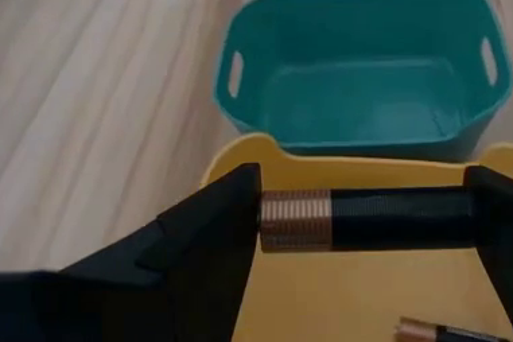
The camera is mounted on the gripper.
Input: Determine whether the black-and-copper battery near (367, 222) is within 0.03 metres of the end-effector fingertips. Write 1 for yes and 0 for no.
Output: 1
